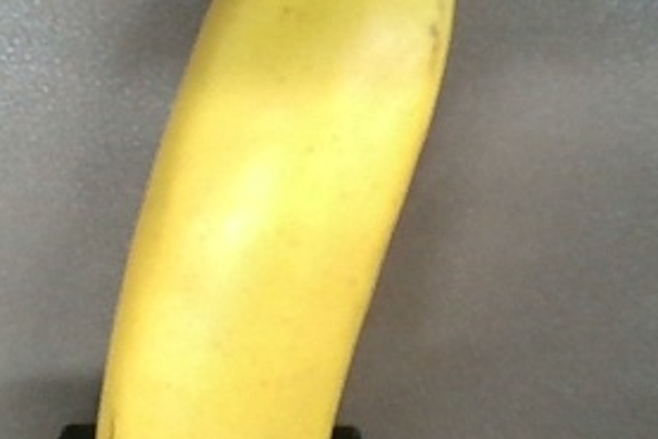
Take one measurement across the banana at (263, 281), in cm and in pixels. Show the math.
Physical size ≈ 3.5 cm
Endpoints: (132, 251), (368, 306)
Apparent size = sqrt((368 - 132)^2 + (306 - 251)^2) = 242 px
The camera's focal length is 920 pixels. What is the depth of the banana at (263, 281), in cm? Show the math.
Distance = focal length * physical size / apparent size = 920 * 3.5 / 242 = 13.3 cm
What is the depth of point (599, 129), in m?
0.157
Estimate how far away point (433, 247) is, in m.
0.160
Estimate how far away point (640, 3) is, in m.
0.153
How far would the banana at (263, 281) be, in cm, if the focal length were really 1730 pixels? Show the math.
Distance = focal length * physical size / apparent size = 1730 * 3.5 / 242 = 25.0 cm
